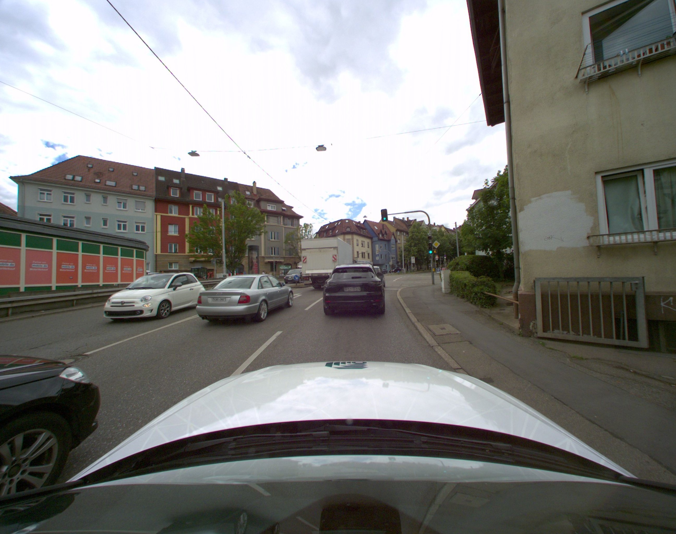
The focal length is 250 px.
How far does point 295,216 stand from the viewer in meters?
56.4

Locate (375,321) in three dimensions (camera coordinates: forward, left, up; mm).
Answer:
(7104, -923, -1563)

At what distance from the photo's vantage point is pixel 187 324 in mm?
7287

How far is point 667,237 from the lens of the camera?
4029mm

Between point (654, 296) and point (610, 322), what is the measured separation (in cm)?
72

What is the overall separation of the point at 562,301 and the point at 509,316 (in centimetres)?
135

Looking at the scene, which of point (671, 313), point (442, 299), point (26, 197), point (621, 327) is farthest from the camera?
point (26, 197)

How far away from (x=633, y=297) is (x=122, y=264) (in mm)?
21743

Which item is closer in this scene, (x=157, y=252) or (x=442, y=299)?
(x=442, y=299)

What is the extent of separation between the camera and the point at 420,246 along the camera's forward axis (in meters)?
61.7

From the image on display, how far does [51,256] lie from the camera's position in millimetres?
11792

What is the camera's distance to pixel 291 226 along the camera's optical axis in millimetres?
56621

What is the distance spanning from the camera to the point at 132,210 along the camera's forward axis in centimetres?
3981

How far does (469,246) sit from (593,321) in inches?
463

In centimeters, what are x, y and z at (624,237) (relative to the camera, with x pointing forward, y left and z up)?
(429, -477, 47)

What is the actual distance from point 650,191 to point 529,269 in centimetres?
213

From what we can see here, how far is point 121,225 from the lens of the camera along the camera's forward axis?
3912 centimetres

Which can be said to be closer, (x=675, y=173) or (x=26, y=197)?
(x=675, y=173)

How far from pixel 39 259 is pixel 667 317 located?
788 inches

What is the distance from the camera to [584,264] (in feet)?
15.1

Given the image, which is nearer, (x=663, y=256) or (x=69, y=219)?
(x=663, y=256)

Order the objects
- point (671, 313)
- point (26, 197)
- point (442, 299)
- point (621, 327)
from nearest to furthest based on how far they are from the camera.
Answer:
point (671, 313)
point (621, 327)
point (442, 299)
point (26, 197)

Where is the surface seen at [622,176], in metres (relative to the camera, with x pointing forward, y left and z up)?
(4.48, -4.96, 1.56)
